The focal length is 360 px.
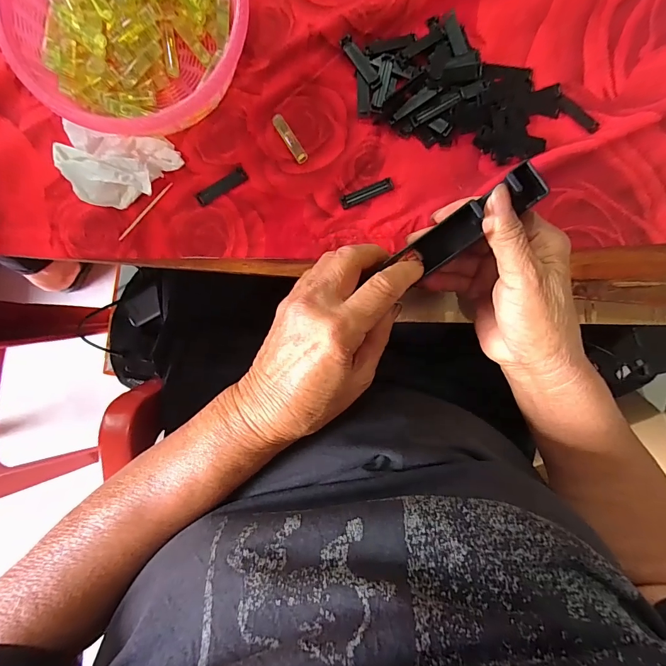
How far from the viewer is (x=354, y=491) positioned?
21.9 cm

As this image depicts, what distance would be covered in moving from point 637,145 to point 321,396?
33.8 centimetres

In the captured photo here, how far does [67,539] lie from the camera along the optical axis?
8.36 inches

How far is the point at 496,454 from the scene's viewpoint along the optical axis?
0.252 meters

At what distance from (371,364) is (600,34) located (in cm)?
34.0

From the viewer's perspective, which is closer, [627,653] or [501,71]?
[627,653]

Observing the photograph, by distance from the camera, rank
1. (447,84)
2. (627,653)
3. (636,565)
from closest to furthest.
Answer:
(627,653), (636,565), (447,84)

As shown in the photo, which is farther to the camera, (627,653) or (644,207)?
(644,207)

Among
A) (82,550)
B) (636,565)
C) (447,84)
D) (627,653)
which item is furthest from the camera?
(447,84)

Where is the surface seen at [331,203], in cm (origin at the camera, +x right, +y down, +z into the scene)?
(-0.1, -11.0, 30.1)

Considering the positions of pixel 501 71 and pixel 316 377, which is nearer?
pixel 316 377

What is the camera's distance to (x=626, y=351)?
0.622 meters

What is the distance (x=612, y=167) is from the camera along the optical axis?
0.298 m

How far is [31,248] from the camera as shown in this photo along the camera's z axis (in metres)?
0.294

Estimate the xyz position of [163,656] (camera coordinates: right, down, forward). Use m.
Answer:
(-0.077, 0.147, 0.161)

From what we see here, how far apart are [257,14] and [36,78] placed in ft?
0.568

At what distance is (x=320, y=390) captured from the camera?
21.2 cm

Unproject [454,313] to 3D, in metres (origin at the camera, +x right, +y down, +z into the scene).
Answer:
(0.111, -0.017, 0.324)

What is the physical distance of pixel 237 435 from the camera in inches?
8.57

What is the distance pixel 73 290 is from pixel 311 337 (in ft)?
2.613

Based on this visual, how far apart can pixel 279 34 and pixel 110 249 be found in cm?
22.4

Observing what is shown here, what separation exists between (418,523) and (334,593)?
2.11 inches

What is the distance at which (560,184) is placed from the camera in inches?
11.74
